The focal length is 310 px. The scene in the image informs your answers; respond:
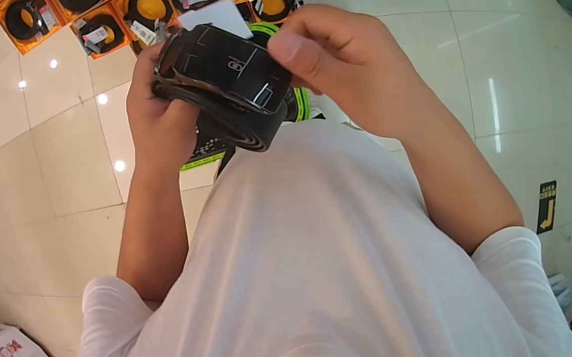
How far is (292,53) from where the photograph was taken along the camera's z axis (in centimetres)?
16.7

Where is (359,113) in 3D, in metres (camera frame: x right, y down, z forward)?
(0.046, -0.040, 0.185)

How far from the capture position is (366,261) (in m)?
0.206

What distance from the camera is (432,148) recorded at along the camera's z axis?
208 mm

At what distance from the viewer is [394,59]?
174 mm

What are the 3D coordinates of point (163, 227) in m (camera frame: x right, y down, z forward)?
(-0.127, 0.051, 0.303)

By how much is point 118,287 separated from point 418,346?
272 millimetres

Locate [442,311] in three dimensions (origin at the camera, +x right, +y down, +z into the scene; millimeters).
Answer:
(103, 83, 169)

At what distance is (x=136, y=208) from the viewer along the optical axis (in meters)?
0.288

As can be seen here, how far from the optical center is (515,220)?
0.254 m

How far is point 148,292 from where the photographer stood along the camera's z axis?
316mm

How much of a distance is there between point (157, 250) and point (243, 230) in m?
0.122

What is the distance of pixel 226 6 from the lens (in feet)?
0.848

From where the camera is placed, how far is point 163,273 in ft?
1.057
